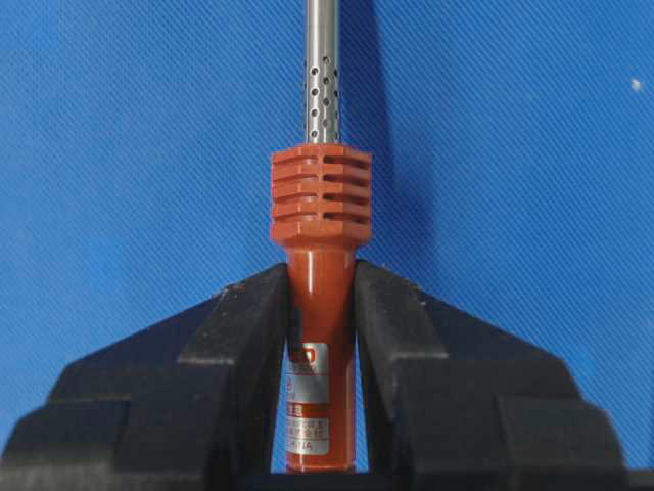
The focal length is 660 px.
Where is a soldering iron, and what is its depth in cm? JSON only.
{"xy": [319, 297], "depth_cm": 15.3}
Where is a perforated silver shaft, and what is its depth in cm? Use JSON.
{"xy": [322, 72], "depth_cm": 15.8}
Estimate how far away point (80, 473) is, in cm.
6.7
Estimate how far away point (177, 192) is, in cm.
18.1
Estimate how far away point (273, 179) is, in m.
0.157
